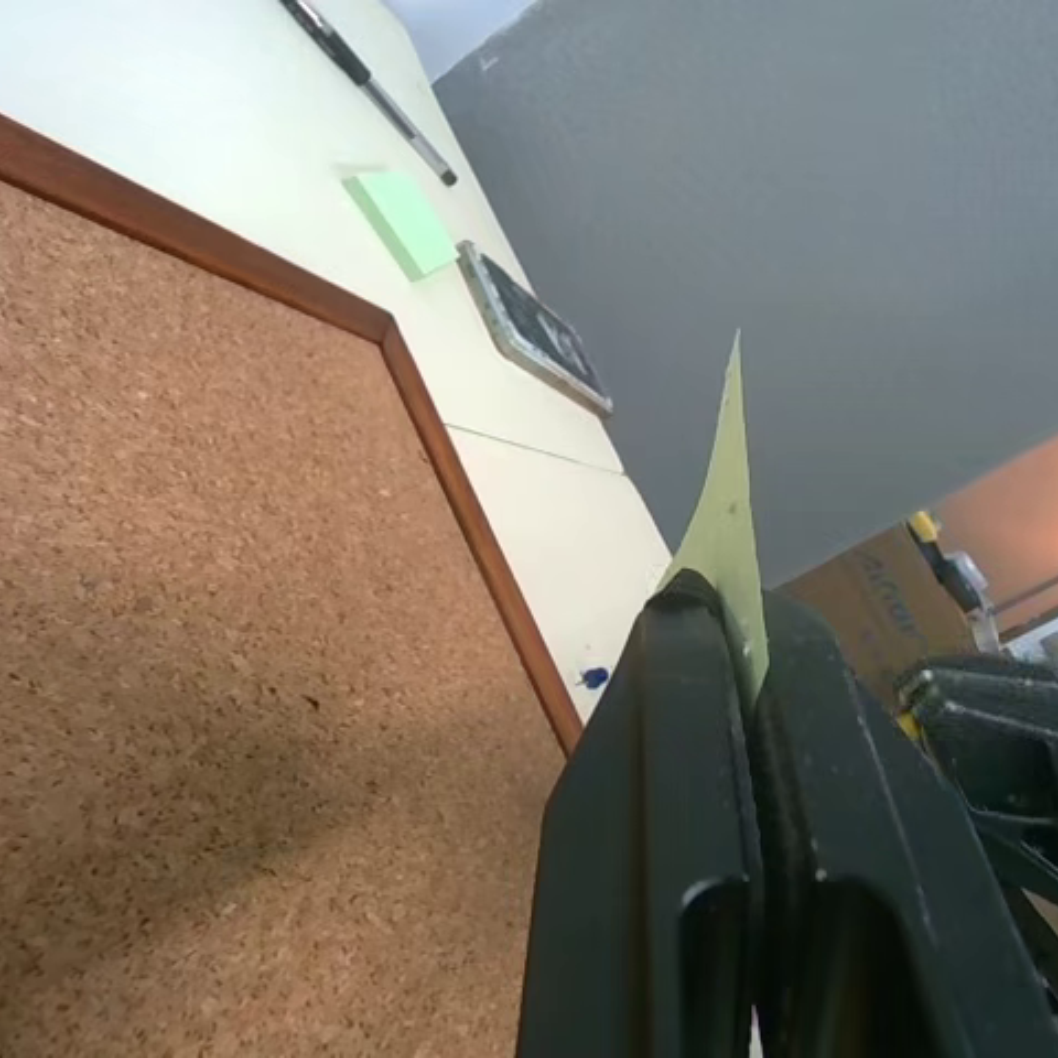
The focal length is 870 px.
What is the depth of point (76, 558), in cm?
14.7
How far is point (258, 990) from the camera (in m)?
0.137
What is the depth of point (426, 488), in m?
0.285
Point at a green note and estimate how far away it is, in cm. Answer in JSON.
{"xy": [389, 199], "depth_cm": 41.9}
